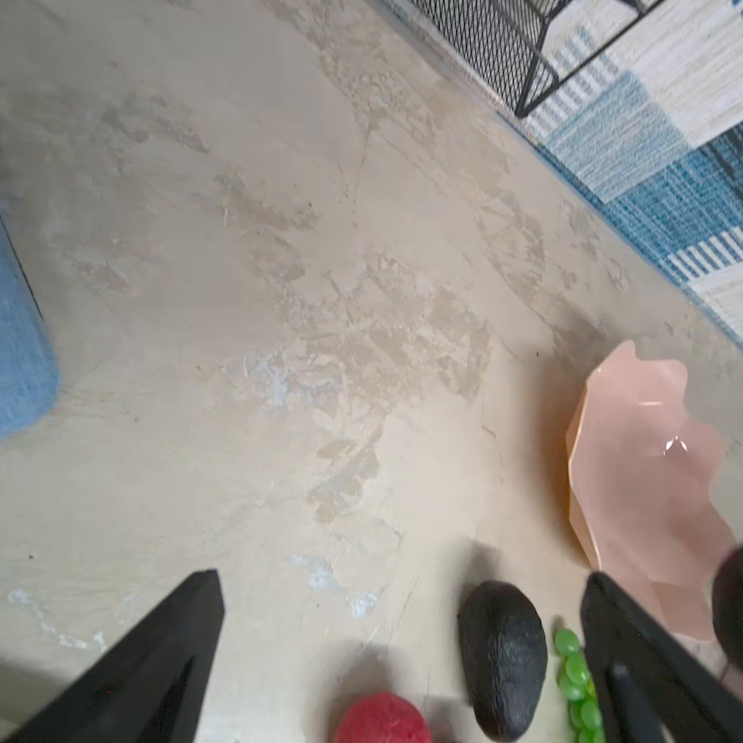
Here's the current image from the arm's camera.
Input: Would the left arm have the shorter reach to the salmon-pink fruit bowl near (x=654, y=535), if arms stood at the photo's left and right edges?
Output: no
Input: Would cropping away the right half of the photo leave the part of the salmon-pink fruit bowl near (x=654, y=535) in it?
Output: no
